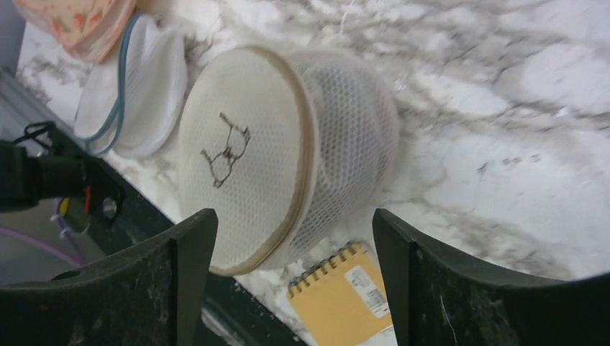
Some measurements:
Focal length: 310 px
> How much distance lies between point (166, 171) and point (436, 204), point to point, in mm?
327 mm
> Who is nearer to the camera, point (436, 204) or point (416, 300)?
Point (416, 300)
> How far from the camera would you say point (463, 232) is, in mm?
262 mm
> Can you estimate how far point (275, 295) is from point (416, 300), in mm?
282 mm
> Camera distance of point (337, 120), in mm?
207 mm
